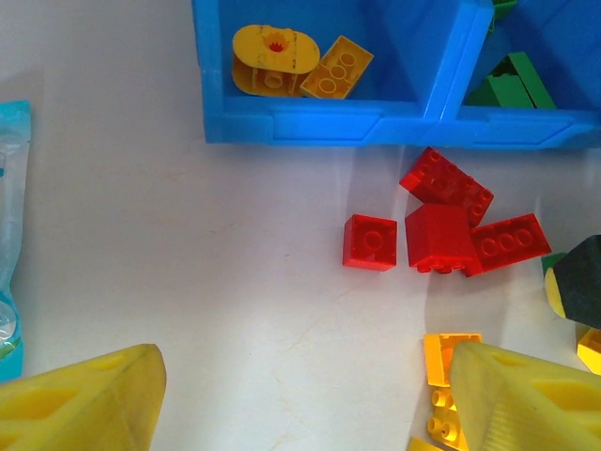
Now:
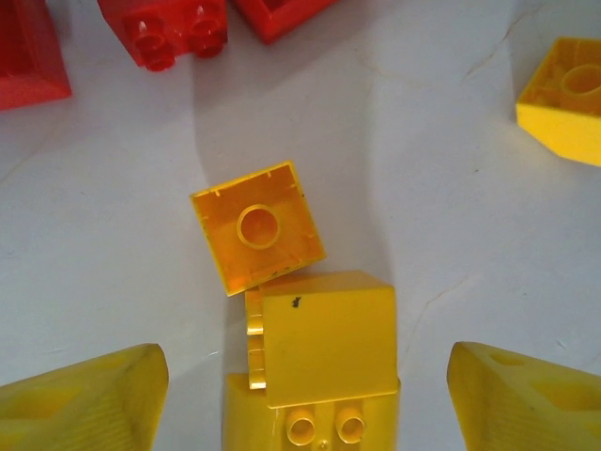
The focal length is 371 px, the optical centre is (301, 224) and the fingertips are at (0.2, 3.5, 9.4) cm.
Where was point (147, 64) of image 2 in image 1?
[421, 270]
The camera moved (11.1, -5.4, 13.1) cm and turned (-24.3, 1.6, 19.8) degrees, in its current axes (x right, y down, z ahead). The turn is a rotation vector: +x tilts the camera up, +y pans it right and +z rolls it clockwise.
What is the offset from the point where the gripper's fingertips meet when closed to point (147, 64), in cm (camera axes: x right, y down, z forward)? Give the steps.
Match in image 1: (421, 270)
Lens distortion: small
With the camera's turn undone = (421, 270) rotated by (24.3, -1.6, -19.8) degrees = (397, 67)
Parallax in x = 397 - 147 = 250 px
Pixels from centre = 397 - 301 = 96 px
Depth = (focal length * move right - pixels from centre * move ahead) / parallax = (371 * 11.1 - 96 * 13.1) / 250 = (4118.1 - 1257.6) / 250 = 2860.5 / 250 = 11.4 cm
Right of the camera = (x - centre x) * depth / focal length = (147 - 301) * 11.4 / 371 = -4.7 cm
Down from the camera = (y - centre y) * depth / focal length = (64 - 224) * 11.4 / 371 = -4.9 cm
Offset = (right, down, depth) - fingertips = (-4.7, -4.9, 11.4) - (0.2, 3.5, 9.4) = (-4.9, -8.4, 2.0) cm
Between the fingers? no
